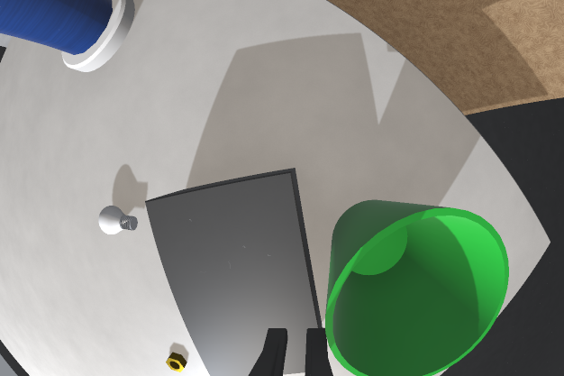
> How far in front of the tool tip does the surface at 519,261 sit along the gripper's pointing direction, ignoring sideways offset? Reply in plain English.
To be level with the surface at 519,261, the gripper must still advance 10.3cm.
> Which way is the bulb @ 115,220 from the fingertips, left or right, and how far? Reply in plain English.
The left-right offset of the bulb @ 115,220 with respect to the end effector is 15.5cm to the left.
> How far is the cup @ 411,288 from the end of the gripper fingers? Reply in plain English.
From the fingertips, the distance to the cup @ 411,288 comes to 9.7cm.
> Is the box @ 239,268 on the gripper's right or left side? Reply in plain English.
To reach the box @ 239,268, the hand has to go left.
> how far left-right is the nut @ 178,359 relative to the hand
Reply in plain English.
Compared with the fingertips, the nut @ 178,359 sits off to the side by 13.3cm to the left.
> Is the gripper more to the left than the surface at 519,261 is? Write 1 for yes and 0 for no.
1
